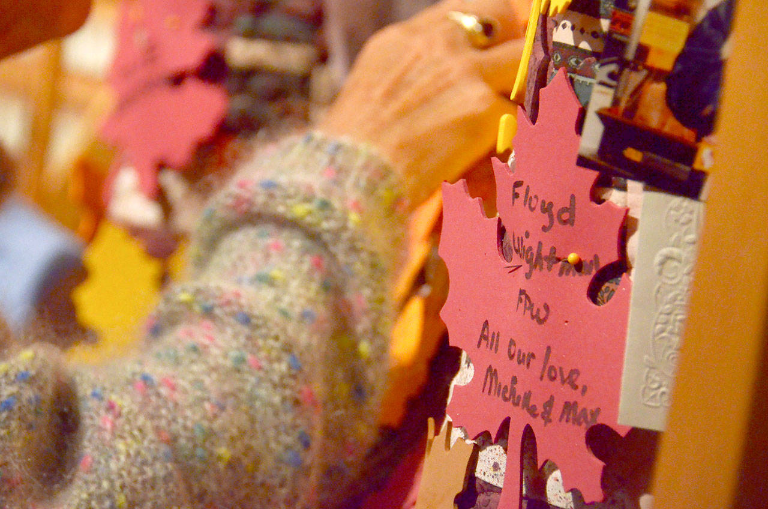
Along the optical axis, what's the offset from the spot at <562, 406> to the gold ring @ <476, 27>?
116mm

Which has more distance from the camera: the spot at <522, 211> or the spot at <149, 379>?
the spot at <149, 379>

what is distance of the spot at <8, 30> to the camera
451mm

